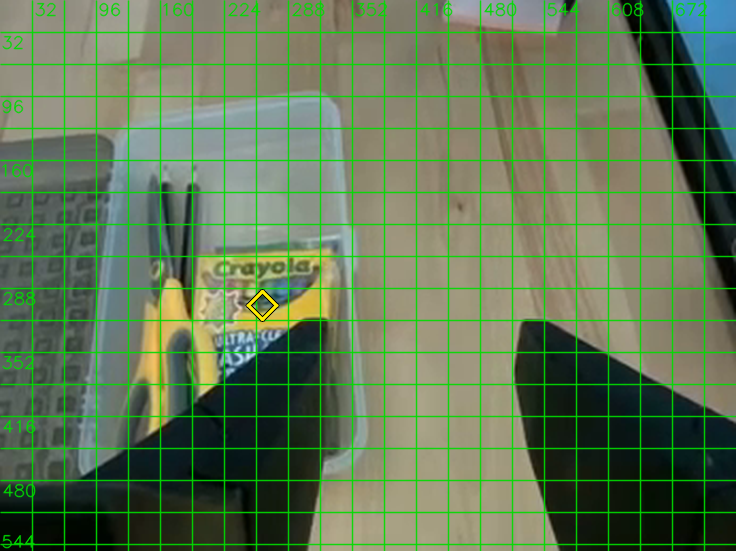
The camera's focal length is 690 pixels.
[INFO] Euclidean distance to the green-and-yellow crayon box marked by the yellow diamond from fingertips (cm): 23
